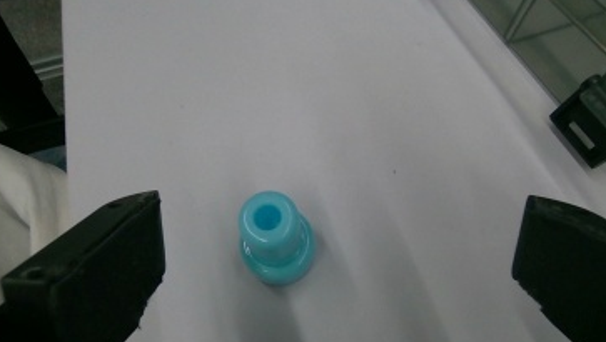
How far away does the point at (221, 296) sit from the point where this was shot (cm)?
12.8 centimetres

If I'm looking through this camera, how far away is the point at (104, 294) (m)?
0.065 metres

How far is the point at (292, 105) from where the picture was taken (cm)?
16.4 centimetres

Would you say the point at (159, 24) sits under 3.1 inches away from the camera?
no

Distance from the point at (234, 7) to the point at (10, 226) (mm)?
191 millimetres

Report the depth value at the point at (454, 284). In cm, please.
12.6 centimetres

